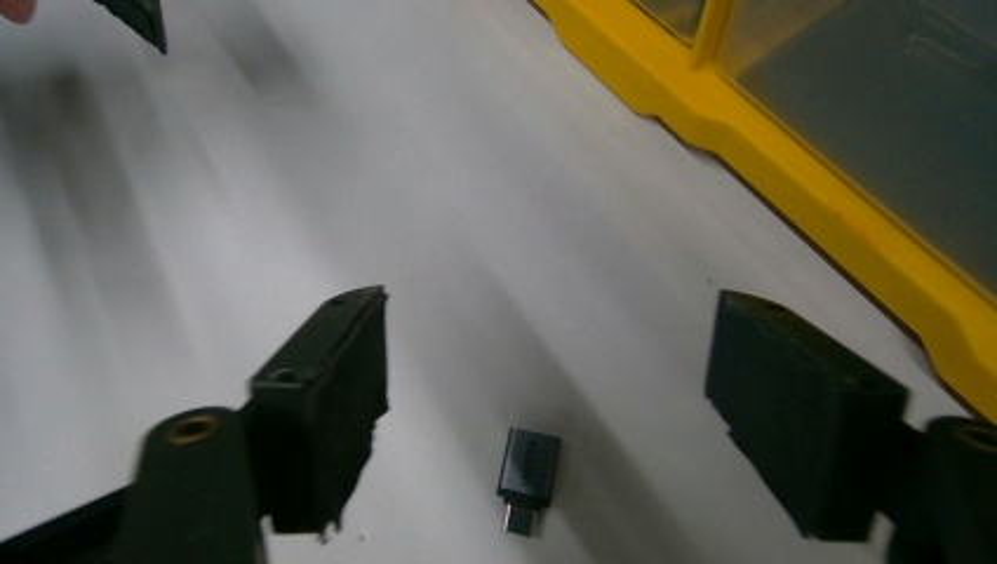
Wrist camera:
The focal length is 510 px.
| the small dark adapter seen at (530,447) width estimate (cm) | 1.4 |
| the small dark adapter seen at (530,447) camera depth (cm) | 13.9 |
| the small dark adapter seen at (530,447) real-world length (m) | 0.026 |
